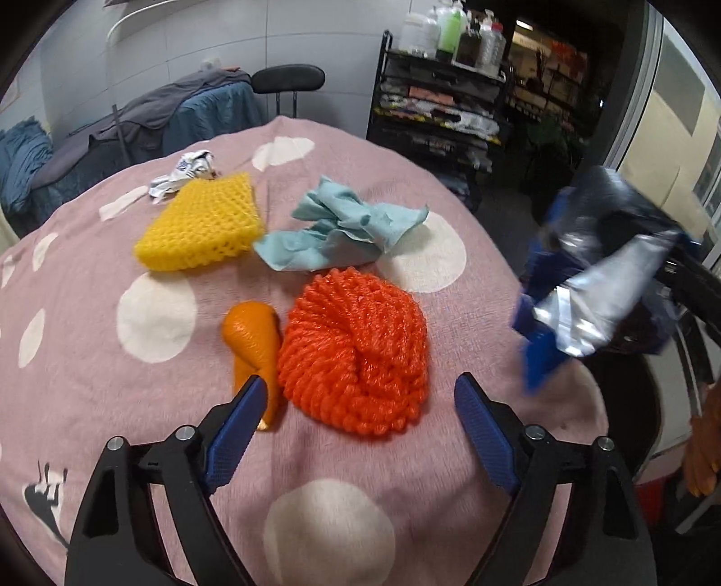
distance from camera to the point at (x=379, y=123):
54.0 centimetres
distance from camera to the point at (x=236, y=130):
81.5 centimetres
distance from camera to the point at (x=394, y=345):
11.9 centimetres
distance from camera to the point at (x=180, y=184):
19.6 centimetres
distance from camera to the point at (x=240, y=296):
17.7 centimetres
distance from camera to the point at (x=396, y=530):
9.0 centimetres
